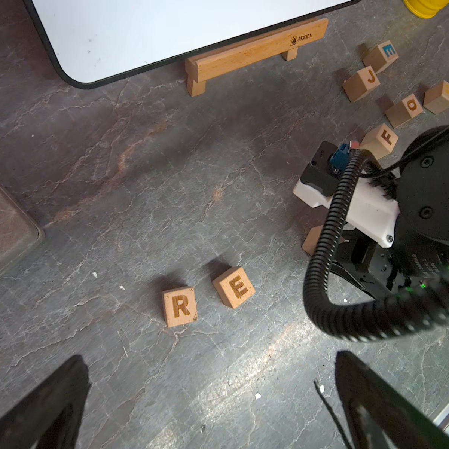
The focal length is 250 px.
Which vertical image direction should the gripper follow to keep its distance from the whiteboard at x=107, y=39?
down
On screen, relative to the light-wood letter block at x=232, y=284, is the whiteboard at x=107, y=39 up or down?
up
Which way should the gripper move sideways to line up with the light-wood letter block at x=232, y=284, left or right?
right
Looking at this shot, are the fingertips on the left side of the whiteboard at x=107, y=39?
no
Moving the gripper 300 millimetres ahead, are its fingertips left short of the light-wood letter block at x=232, y=284?
no
